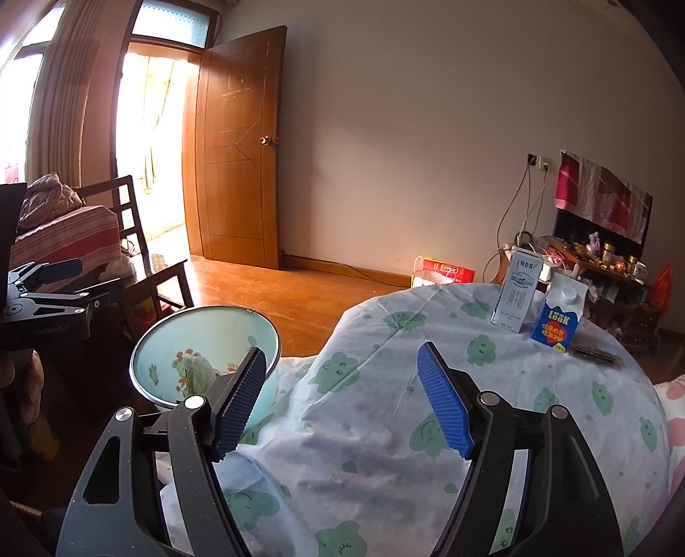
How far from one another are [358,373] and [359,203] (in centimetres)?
158.6

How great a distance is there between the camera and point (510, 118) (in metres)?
1.163

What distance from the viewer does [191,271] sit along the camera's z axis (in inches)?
76.75

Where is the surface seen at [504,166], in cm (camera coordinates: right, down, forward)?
(104.7, -72.3, 131.0)

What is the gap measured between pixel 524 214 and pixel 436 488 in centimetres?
175.8

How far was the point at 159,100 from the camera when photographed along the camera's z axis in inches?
92.80

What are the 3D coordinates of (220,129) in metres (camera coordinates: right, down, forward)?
(-0.901, -1.154, 1.633)

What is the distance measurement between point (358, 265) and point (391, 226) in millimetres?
376

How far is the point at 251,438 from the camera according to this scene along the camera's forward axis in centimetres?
24.8

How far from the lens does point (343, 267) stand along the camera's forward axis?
194.3 centimetres

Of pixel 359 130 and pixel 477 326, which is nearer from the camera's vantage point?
pixel 477 326

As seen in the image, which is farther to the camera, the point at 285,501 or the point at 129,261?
the point at 129,261

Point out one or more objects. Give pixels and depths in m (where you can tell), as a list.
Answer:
- dark flat wrapper (597, 355)
- blue juice carton (559, 319): 0.306 m
- white milk carton (516, 291): 0.349 m
- cluttered low cabinet (600, 265)
- green-printed tablecloth (385, 428): 0.216 m

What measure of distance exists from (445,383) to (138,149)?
3837 millimetres

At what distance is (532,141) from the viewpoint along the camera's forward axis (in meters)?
1.164

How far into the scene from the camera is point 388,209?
1.688 meters

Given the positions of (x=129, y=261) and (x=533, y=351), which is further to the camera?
(x=129, y=261)

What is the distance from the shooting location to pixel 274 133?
155.9cm
